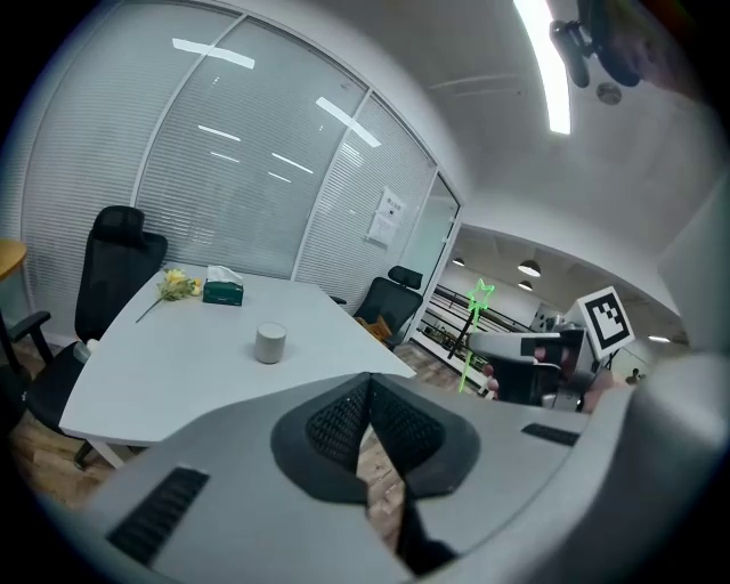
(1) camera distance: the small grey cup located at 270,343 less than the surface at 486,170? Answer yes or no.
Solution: yes
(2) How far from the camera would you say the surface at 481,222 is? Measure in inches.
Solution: Somewhere near 85.1 in.
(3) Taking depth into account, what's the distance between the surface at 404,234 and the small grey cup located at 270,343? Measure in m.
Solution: It comes to 1.643 m.
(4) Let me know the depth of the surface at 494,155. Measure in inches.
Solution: It's 81.6 in away.
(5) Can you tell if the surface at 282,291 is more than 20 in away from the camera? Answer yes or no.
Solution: yes
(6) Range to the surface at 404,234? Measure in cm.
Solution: 172.6 cm, roughly.
